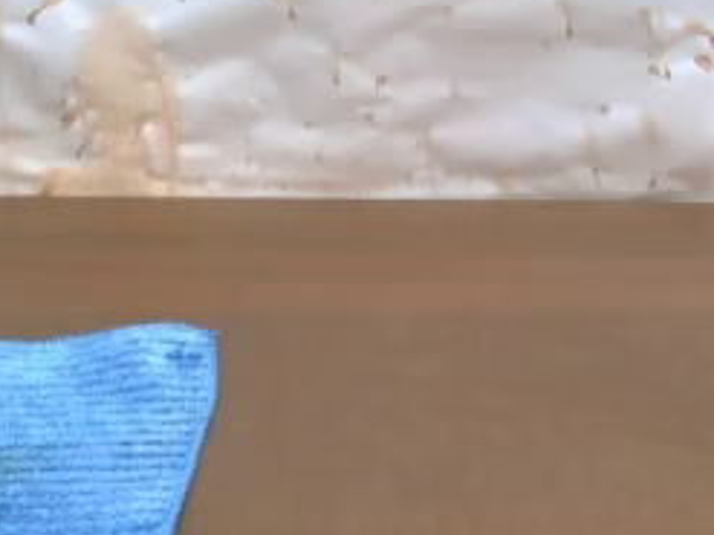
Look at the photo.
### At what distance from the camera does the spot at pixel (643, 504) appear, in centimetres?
Roughly 36.4 cm

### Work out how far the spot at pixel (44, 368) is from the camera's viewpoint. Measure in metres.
Roughly 0.440 m

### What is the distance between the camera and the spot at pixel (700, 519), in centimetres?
Roughly 35.6 cm

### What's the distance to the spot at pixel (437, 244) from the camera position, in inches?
Roughly 22.2 in

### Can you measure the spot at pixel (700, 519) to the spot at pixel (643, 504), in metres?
Roughly 0.023 m

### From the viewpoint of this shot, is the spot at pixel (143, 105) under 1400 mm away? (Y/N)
Y

